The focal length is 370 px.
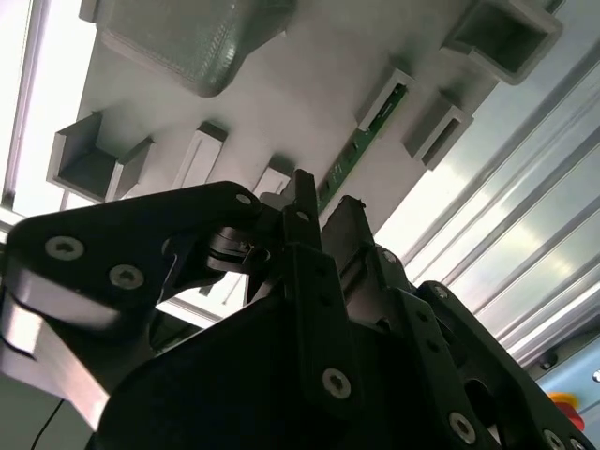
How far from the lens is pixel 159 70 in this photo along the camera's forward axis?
81 mm

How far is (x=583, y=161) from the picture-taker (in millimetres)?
233

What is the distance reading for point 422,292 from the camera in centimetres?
12.1

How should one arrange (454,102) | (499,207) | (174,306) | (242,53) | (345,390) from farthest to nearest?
1. (174,306)
2. (499,207)
3. (454,102)
4. (242,53)
5. (345,390)

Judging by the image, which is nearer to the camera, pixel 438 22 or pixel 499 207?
pixel 438 22

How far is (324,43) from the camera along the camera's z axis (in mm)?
200

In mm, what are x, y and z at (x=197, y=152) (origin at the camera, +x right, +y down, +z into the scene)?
(-61, -42, 225)

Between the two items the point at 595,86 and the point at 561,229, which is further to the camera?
the point at 561,229

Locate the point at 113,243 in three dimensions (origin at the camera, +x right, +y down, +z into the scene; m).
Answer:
(-0.039, 0.004, 0.077)

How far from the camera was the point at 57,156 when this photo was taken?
202 mm

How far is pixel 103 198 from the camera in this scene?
0.699 feet

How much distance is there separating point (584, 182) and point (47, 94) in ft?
1.143

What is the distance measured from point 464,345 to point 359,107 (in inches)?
5.99

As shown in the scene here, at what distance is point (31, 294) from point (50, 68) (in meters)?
0.214

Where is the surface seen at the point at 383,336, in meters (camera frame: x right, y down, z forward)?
(0.021, 0.028, 0.091)

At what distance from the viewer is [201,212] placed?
0.099 meters

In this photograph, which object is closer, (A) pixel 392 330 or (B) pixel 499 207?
(A) pixel 392 330

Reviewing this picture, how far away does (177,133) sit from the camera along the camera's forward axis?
230 mm

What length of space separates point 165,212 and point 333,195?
150 mm

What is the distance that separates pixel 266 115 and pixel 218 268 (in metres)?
0.136

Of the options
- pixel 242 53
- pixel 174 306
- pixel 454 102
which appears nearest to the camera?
pixel 242 53

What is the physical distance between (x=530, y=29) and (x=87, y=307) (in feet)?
0.676

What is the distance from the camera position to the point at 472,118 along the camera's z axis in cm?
19.6
